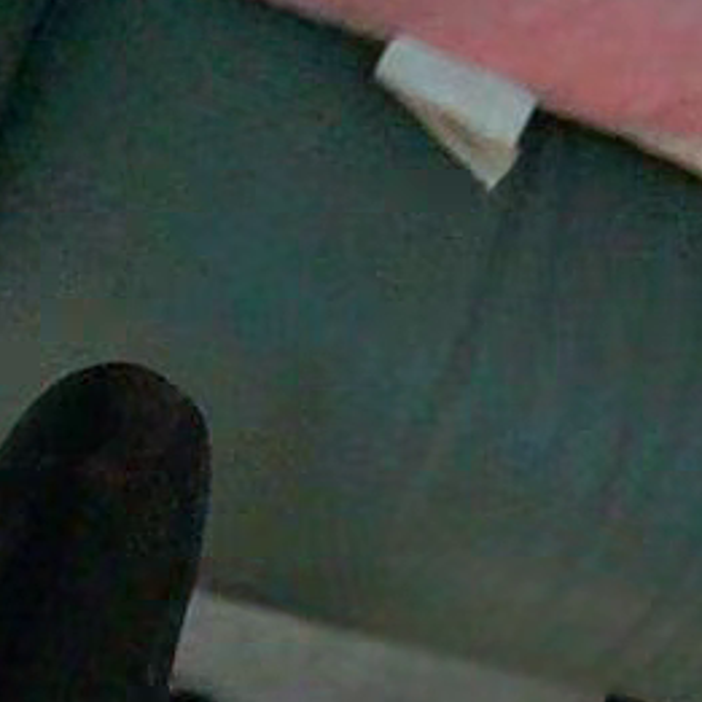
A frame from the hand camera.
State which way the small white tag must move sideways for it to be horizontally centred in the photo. Left.
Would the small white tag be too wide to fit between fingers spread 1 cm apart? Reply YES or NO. YES.
